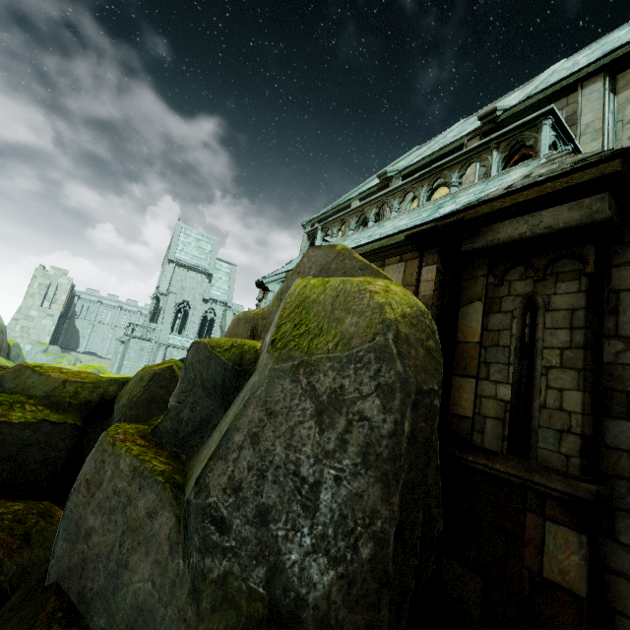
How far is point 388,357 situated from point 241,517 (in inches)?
68.5

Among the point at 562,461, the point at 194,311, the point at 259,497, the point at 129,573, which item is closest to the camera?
the point at 259,497

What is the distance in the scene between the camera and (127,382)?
732 centimetres

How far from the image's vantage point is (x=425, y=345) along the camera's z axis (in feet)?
8.79

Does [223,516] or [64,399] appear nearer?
[223,516]

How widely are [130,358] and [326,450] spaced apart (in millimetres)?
39036

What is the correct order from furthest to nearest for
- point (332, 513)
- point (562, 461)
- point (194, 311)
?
point (194, 311) > point (562, 461) > point (332, 513)

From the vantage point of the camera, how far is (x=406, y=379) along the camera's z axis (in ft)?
7.93

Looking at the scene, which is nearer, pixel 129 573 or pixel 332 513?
pixel 332 513

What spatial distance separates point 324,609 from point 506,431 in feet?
12.1

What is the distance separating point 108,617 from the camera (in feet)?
8.69

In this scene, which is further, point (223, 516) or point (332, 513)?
point (223, 516)

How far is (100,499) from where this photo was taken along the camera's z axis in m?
3.20

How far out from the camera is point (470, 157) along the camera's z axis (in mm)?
7746

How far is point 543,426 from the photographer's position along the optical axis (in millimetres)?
4332

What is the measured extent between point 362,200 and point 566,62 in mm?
9446

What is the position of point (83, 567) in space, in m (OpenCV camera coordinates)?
(-2.18, 2.37, 2.96)

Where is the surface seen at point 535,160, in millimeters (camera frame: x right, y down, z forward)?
(4294, -3007, 6148)

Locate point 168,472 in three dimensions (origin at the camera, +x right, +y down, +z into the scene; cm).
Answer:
(-146, 158, 315)

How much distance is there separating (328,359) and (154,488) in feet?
6.88

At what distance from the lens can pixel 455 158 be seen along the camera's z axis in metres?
8.02

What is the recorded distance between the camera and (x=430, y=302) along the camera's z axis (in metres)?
5.55

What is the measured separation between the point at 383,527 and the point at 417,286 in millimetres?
4372
